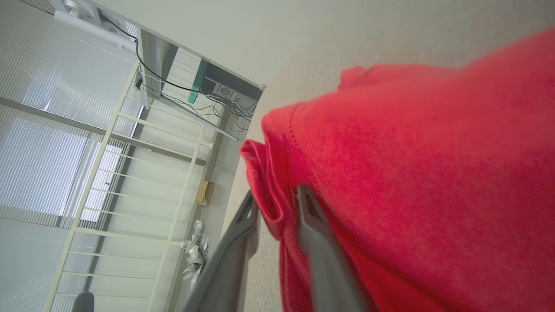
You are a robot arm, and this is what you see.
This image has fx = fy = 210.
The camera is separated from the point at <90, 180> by 1.9 m.
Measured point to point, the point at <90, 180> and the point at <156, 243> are 0.8 m apart.
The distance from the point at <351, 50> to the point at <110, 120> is 2.4 m.
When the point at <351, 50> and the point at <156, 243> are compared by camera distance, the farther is the point at <156, 243>.
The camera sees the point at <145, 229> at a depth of 2.1 m.
